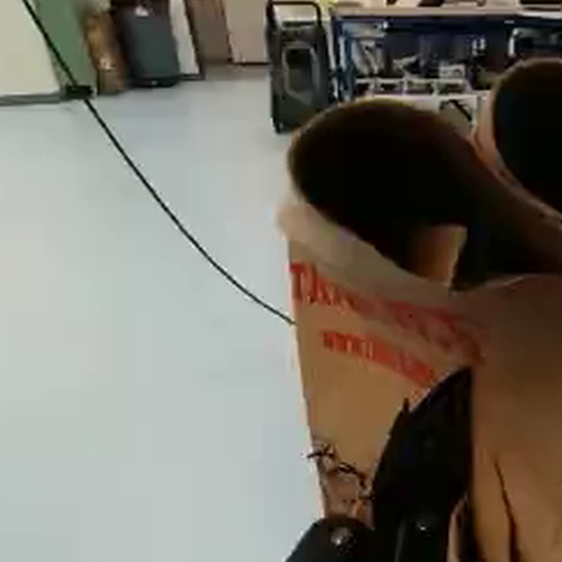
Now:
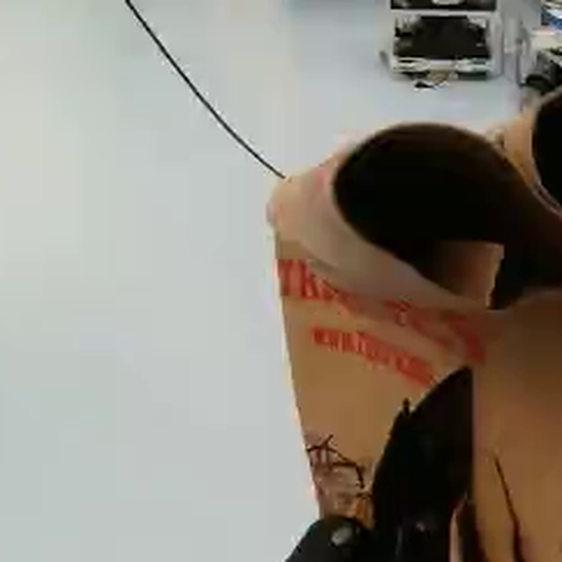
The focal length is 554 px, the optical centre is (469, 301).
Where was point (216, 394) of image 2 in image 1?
[182, 544]
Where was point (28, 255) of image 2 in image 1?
out of view
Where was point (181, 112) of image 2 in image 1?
[167, 243]
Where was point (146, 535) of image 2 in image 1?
out of view
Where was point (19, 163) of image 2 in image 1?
out of view
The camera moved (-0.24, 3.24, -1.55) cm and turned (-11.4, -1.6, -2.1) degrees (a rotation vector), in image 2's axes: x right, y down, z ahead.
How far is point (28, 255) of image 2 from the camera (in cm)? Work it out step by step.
Same point in image 1: out of view, so can't triangulate
Depth by eye ≈ 151.6 cm
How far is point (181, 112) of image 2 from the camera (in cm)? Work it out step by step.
Same point in image 1: (167, 243)
Lens distortion: small
Without the rotation = (167, 243) rotated by (11.4, 1.6, 2.1) degrees = (179, 118)
Parallax in y = 118 - 112 = 6 px, too small to triangulate
Depth by eye ≈ 222.7 cm
